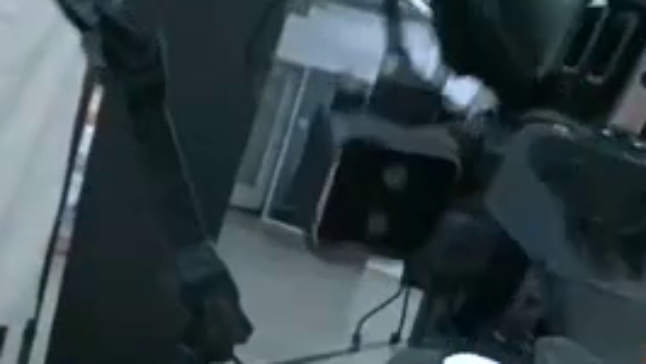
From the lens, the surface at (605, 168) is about 0.20m away.
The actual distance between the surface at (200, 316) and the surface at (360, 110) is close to 0.61m.
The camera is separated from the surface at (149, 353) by 3.07m.
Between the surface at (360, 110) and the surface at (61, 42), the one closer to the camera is the surface at (360, 110).
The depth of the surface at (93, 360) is 2.84m.
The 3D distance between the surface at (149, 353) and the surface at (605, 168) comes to 3.04m.
